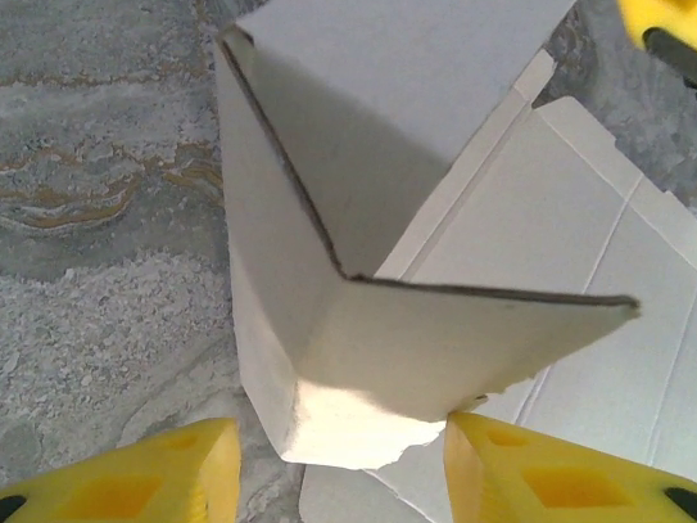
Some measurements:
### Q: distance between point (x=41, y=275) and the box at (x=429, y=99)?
14.2 centimeters

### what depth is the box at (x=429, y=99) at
5.3 centimeters

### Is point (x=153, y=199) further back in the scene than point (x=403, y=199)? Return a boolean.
True

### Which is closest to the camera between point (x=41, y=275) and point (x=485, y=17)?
Point (x=485, y=17)

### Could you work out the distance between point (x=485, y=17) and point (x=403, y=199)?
2.6 centimeters

